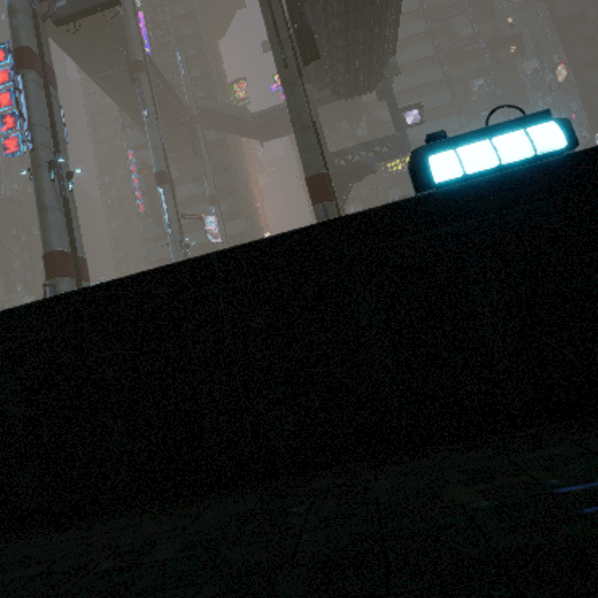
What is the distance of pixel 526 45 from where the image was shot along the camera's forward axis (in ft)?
194

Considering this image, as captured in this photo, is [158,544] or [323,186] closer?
[158,544]

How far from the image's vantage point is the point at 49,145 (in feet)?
65.6

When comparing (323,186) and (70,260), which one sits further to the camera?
(70,260)

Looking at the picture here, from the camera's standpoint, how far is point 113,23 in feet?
124

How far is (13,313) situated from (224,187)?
191 feet

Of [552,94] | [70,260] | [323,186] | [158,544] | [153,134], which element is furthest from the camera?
[552,94]

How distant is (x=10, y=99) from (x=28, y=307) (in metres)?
20.3

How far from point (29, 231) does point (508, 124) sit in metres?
72.2

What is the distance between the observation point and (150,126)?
1406 inches

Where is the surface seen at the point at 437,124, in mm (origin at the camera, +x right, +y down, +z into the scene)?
(14791, -19195, 56063)

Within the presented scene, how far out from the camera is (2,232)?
63.7 m

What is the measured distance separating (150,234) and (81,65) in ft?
75.6

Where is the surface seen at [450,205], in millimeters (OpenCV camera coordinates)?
(1256, -816, 4413)

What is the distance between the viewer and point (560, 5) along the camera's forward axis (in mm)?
60261

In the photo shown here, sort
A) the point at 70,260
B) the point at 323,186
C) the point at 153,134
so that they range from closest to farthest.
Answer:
the point at 323,186, the point at 70,260, the point at 153,134

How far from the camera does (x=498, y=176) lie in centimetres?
439

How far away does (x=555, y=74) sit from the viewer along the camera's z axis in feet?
190

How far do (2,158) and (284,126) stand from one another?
125 feet

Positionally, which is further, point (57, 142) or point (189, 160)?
point (189, 160)

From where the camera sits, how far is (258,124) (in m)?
53.9

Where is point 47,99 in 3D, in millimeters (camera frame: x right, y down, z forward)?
(-10772, -8629, 20670)

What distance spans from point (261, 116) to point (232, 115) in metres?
3.10
